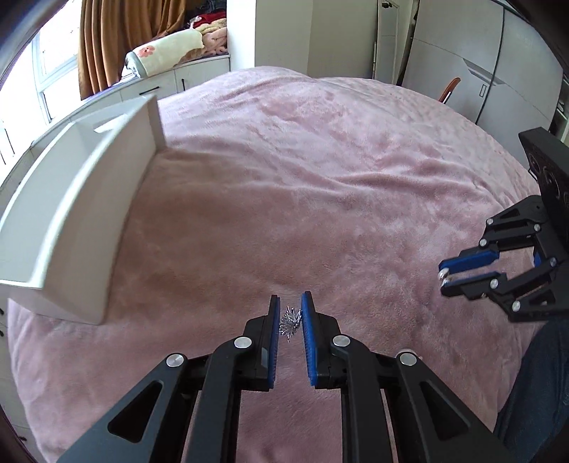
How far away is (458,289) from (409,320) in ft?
0.191

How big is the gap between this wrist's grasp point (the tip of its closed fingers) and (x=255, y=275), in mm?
61

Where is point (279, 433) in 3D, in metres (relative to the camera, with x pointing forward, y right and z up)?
(0.115, -0.005, -0.136)

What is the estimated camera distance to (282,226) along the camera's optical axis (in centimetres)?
21.4

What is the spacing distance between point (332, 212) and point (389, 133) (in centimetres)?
18.6

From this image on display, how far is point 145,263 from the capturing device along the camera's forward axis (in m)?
0.179

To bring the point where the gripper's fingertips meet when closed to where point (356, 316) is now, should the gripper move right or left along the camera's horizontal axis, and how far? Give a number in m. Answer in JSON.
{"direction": "right", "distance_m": 0.060}

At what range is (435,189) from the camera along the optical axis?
24.2cm

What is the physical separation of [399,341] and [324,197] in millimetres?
168

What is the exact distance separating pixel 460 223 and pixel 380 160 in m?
0.143

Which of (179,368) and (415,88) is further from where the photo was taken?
(415,88)

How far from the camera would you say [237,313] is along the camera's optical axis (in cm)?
16.5

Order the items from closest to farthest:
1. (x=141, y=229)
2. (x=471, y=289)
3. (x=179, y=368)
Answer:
(x=179, y=368) < (x=471, y=289) < (x=141, y=229)

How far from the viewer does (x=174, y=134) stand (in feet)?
1.004

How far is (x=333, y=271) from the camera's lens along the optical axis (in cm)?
19.4

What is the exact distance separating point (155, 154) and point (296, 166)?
226 mm

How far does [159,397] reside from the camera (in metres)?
0.046

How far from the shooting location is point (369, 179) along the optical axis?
0.256 meters

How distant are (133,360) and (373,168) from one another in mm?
346

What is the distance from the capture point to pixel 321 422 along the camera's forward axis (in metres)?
0.122

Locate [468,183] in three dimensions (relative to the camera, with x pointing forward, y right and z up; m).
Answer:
(0.236, 0.275, 0.094)

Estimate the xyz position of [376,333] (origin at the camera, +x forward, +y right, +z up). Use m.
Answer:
(0.167, 0.077, -0.075)

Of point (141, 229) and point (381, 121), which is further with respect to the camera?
point (381, 121)

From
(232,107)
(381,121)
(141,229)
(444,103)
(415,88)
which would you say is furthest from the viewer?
(415,88)

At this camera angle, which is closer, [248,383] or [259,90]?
[248,383]

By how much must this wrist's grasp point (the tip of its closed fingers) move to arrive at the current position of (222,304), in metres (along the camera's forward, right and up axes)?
(0.037, -0.052, -0.013)

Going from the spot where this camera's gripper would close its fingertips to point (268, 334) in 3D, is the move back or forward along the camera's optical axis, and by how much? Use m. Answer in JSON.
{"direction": "back", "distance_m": 0.043}
